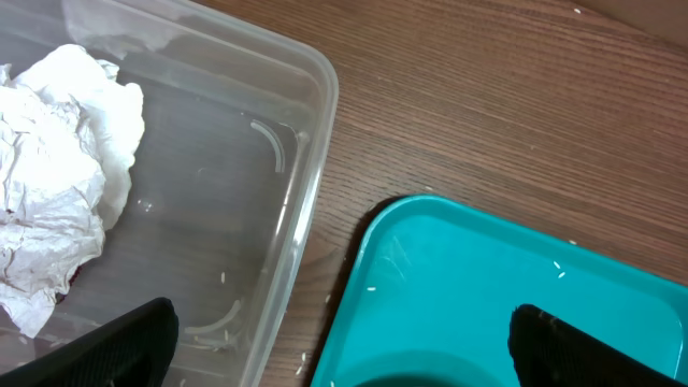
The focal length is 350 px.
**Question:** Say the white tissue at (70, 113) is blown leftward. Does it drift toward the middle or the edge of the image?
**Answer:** The edge.

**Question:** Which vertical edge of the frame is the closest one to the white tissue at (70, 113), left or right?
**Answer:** Left.

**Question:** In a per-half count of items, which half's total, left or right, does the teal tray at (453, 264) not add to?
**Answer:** Left.

